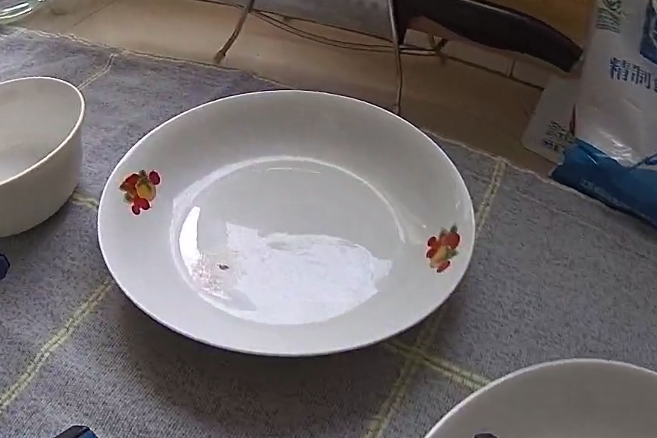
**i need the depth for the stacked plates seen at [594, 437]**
21.0 centimeters

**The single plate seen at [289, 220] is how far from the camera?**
29.6 centimeters

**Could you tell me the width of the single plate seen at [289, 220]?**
18.0 centimeters

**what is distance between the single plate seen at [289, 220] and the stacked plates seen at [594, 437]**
18.4 centimeters

